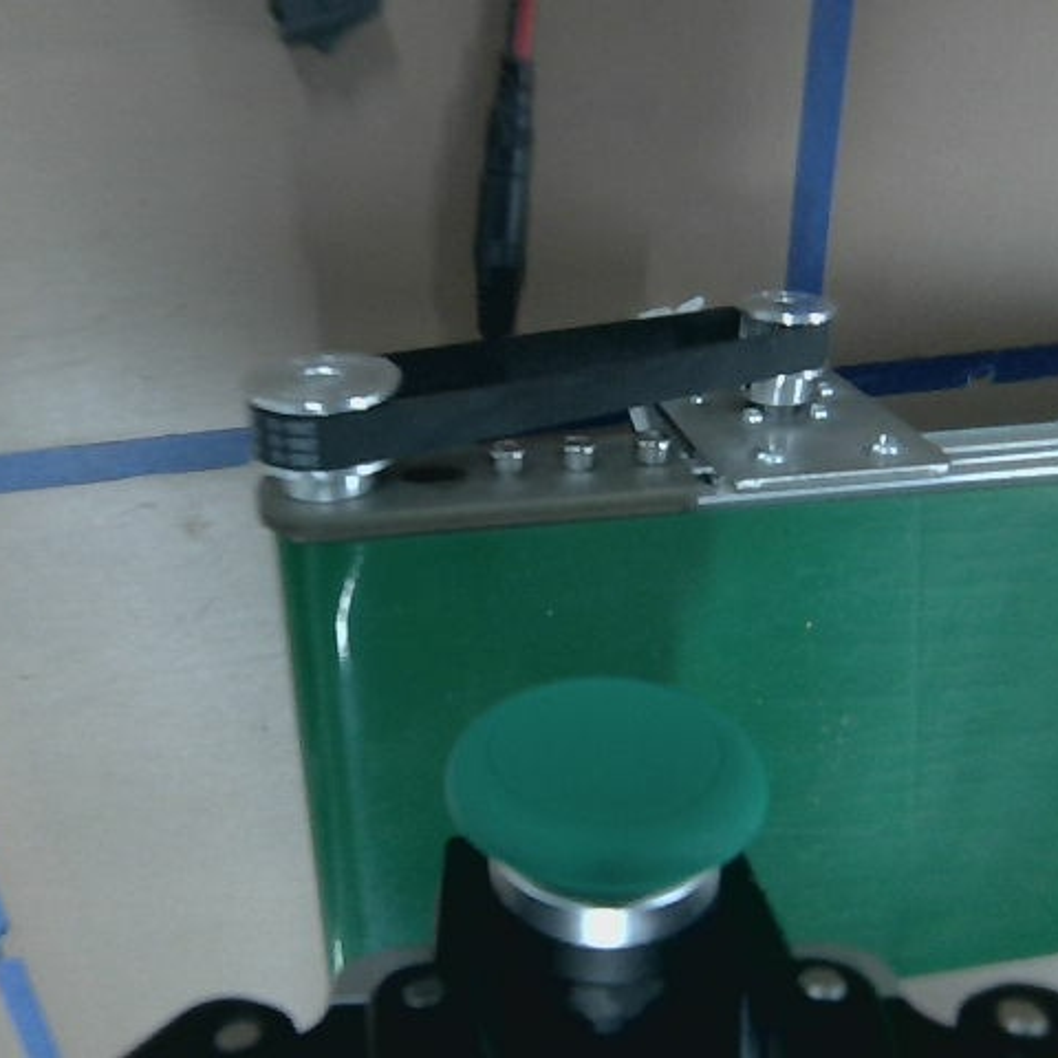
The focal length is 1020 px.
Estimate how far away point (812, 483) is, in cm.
20.2
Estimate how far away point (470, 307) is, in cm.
24.4
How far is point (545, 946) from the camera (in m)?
0.131
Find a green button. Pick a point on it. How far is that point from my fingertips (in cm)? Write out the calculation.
Where the fingertips would meet: pixel (590, 899), depth ≈ 16.0 cm
Green button: pixel (609, 787), depth ≈ 13.9 cm
Forward = object depth - fingertip depth = 13.9 - 16.0 = -2.1 cm
Right of the fingertips ≈ 0.1 cm
Down from the fingertips ≈ -2.3 cm
Distance = √(forward² + right² + down²) = √((-2.1)² + 0.1² + (-2.3)²) = 3.1 cm
